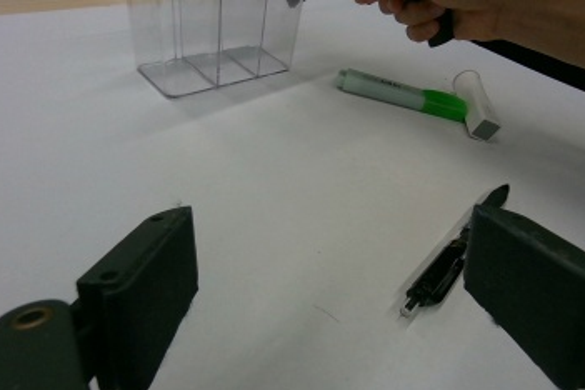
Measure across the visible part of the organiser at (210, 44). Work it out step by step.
Physical span ≈ 13.2 cm
Edge pixels: (135, 49), (292, 49)
Apparent span = 292 - 135 = 157 px
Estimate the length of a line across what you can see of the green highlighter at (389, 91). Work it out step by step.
Physical span ≈ 12.1 cm
Edge pixels: (338, 78), (467, 111)
Apparent span = sqrt((467 - 338)^2 + (111 - 78)^2) = 133 px
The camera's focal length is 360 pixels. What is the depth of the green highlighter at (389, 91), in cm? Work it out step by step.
Distance from the camera = focal length * physical span / apparent span = 360 * 12.1 / 133 = 32.8 cm
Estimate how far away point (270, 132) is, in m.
0.268
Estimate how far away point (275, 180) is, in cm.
23.2
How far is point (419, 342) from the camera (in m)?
0.170
